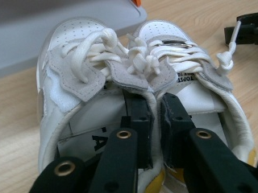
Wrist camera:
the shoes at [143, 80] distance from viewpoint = 3.8 in
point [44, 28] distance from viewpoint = 8.5 in
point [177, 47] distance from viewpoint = 5.0 in
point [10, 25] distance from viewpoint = 8.3 in
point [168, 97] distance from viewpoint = 3.8 in
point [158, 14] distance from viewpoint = 10.5 in
